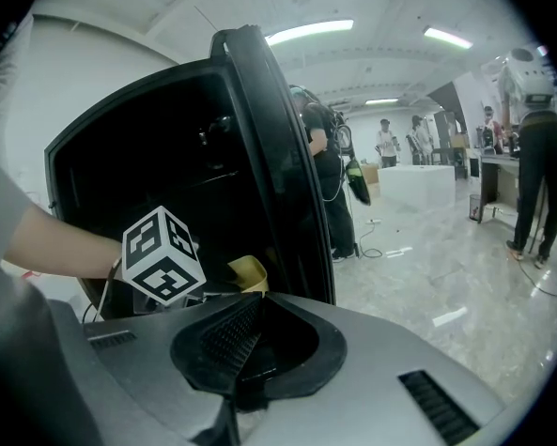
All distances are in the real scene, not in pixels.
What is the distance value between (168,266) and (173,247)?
0.020 meters

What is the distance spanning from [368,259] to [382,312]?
543 mm

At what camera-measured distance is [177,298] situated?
0.136m

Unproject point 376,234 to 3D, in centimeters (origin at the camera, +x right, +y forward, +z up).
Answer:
(113.1, 147.9, -13.4)

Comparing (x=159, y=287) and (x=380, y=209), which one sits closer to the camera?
(x=159, y=287)

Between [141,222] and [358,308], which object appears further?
[358,308]

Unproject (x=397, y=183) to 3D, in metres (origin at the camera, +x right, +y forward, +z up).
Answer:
(2.093, 2.044, 0.672)

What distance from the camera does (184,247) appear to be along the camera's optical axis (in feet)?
0.461

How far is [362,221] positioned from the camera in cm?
190.3

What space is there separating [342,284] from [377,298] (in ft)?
0.918

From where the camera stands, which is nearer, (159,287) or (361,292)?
(159,287)

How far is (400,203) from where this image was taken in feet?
6.689

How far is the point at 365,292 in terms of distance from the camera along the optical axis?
0.891 m

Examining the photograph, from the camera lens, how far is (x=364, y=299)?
84.5cm

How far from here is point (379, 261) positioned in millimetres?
1100

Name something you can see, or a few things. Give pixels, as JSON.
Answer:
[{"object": "mini fridge", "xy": [139, 160]}, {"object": "door", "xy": [279, 169]}]

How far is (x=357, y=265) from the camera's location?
1.164m

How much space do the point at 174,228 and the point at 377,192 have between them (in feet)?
12.753
